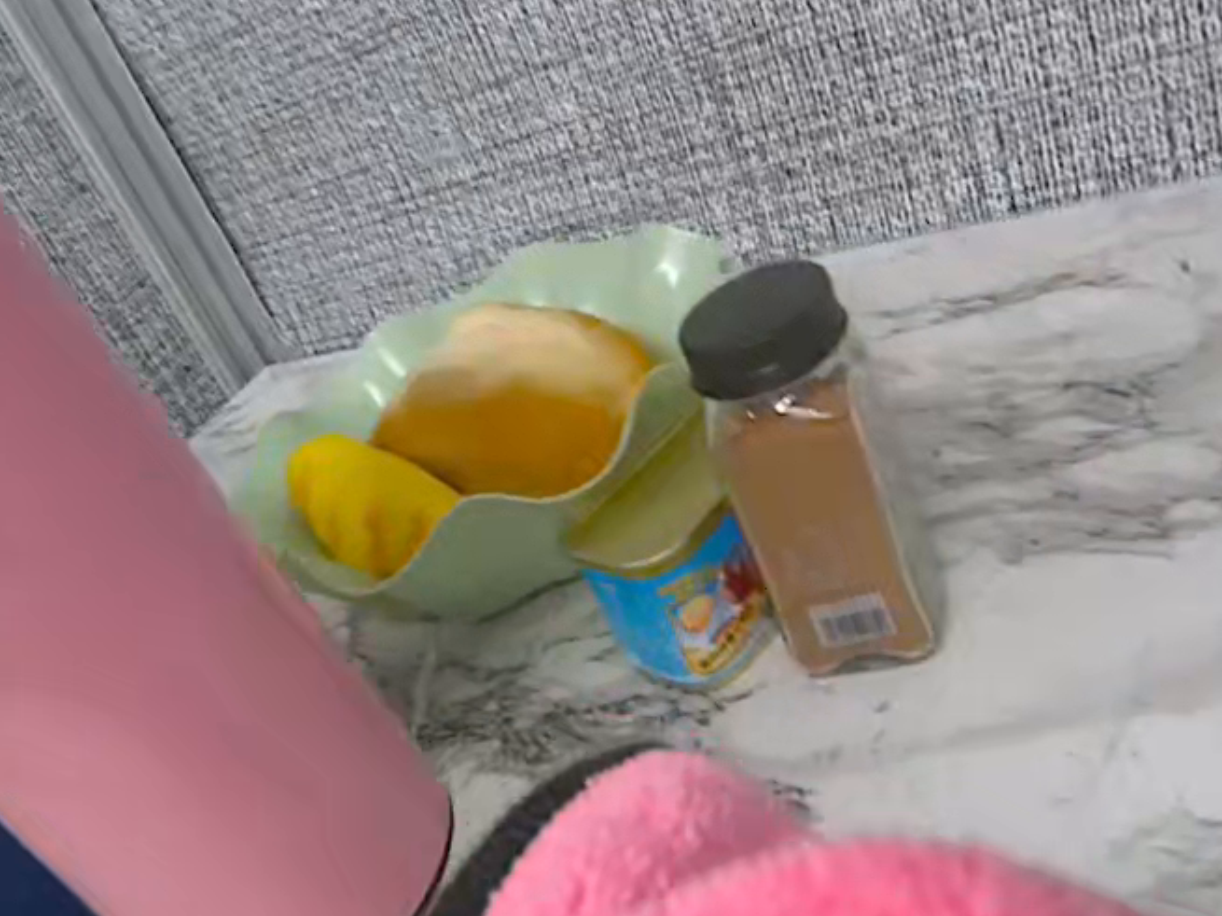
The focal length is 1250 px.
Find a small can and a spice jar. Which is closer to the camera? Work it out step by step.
Small can: pixel (672, 568), depth ≈ 37.3 cm
Spice jar: pixel (771, 342), depth ≈ 31.6 cm
Comparison: 31.6 < 37.3
Answer: spice jar
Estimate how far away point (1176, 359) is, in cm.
41.9
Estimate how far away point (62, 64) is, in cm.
78.8
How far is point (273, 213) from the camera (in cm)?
85.2
